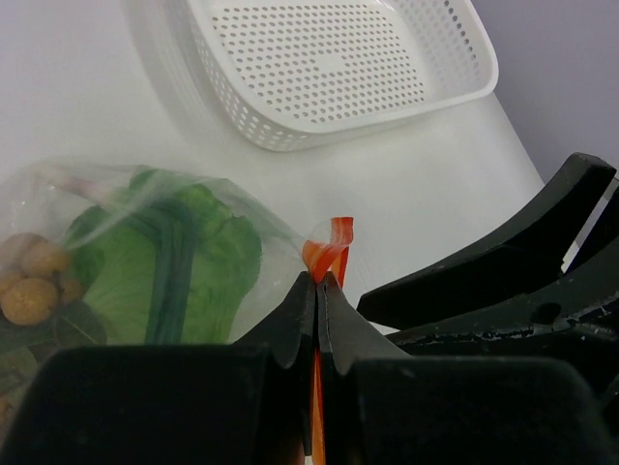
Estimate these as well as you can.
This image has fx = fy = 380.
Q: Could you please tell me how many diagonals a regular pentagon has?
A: A regular pentagon has five diagonals.
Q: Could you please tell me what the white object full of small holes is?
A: A plastic basket
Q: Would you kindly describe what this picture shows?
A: A black gripper holds the orange-taped end of a clear plastic bag of leafy greens and round brown items on a white surface, near a white basket.
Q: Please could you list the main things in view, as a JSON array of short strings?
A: ["white perforated basket", "clear plastic bag", "leafy greens", "round brown items", "orange strip", "black gripper", "white surface"]
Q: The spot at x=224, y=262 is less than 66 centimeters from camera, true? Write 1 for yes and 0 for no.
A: 1
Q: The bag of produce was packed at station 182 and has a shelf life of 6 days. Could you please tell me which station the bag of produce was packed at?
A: The bag of produce was packed at station 182.
